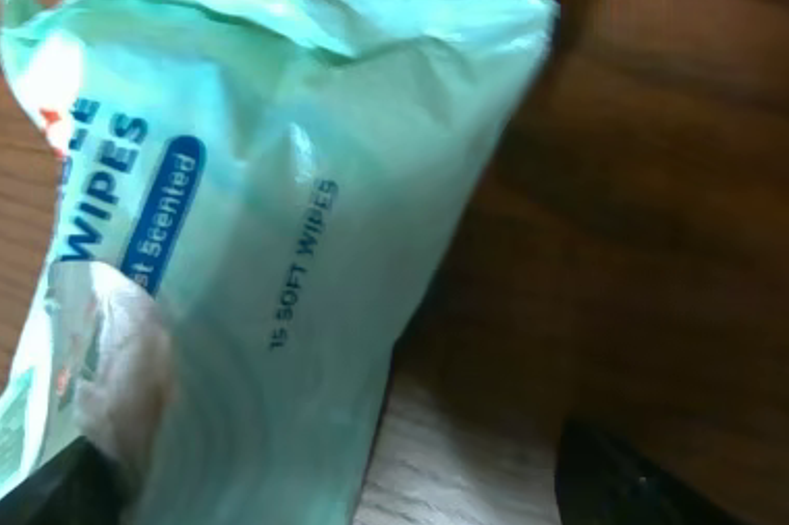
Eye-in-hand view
The crinkled turquoise plastic packet, left or right of the fingertips, and how much? (in cm)
left 0.6 centimeters
What depth would a depth sensor at the camera report for the crinkled turquoise plastic packet?
[A] 4.5 centimeters
[B] 7.6 centimeters
B
Please tell me how far I should go up or down in the end effector's frame to center on the crinkled turquoise plastic packet.
[A] down 5.2 centimeters
[B] up 5.2 centimeters
B
